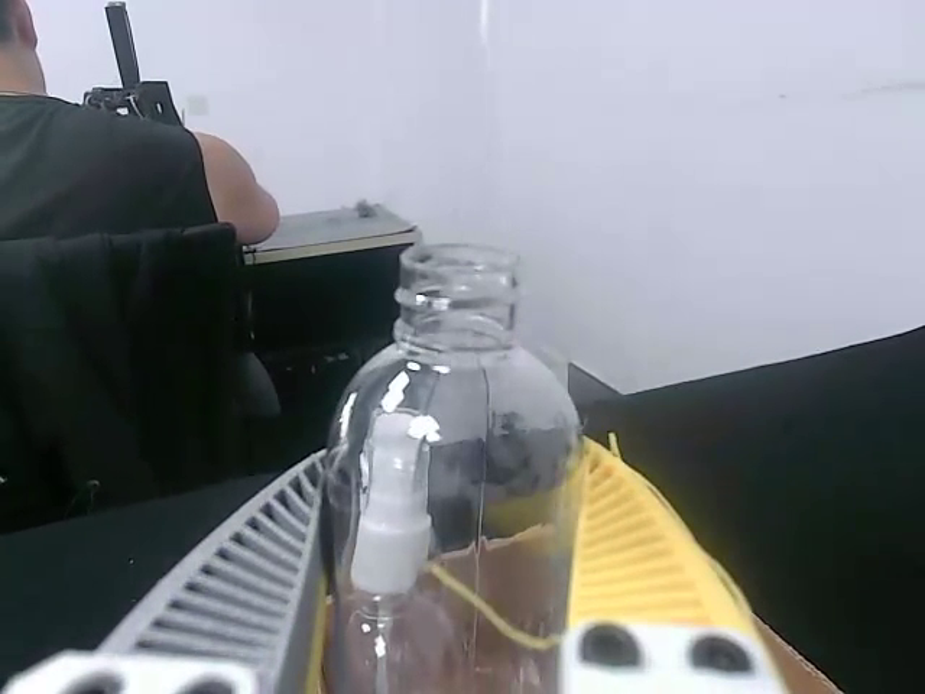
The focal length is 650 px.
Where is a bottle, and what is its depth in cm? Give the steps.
Pixel: (454, 451)
Edges: (327, 469), (580, 469)
Apparent size = 580 - 327 = 253 px
Real size ≈ 4.1 cm
Depth = focal length · real size / apparent size = 650 · 4.1 / 253 = 10.5 cm
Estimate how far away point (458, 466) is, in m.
0.100
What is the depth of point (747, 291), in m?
0.994
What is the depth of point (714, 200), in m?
1.020
